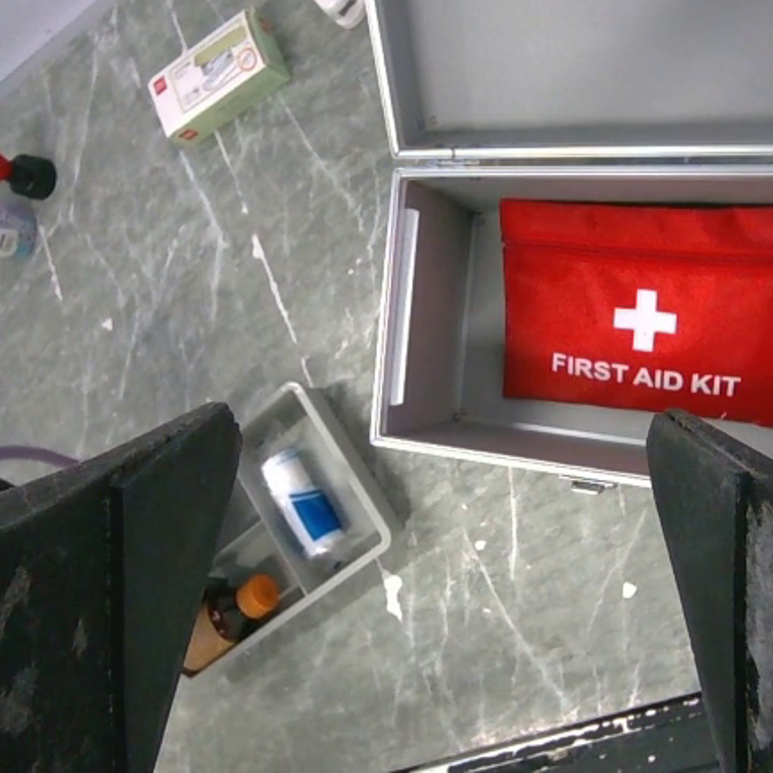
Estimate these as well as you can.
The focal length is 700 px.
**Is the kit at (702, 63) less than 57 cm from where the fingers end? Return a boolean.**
true

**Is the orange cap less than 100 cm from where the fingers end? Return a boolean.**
true

